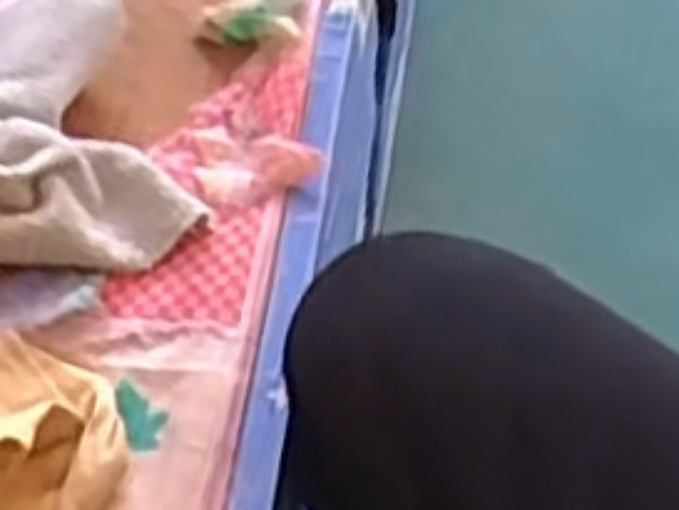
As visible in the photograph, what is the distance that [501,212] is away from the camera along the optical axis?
141.1 centimetres

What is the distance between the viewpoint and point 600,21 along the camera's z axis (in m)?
1.588

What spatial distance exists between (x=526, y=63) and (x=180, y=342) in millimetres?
942

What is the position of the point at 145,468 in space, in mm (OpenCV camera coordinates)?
(-81, 89, 629)

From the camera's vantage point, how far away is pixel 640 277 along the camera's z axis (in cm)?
143.0

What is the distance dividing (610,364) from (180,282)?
0.200 m

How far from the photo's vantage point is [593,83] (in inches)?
60.50

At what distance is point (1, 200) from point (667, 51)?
40.42 inches

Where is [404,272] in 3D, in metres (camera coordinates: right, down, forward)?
(0.028, 0.007, 0.649)

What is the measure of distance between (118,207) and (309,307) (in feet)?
0.367

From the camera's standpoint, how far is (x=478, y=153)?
1.418m

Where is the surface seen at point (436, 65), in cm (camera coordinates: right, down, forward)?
(9.5, -18.6, 148.0)

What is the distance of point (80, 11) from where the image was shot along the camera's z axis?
744mm

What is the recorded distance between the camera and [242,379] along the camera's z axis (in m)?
0.659

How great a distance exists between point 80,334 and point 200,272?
0.065m

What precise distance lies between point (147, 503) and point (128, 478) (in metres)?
0.017

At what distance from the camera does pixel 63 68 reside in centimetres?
73.0

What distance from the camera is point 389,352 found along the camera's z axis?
2.126 ft
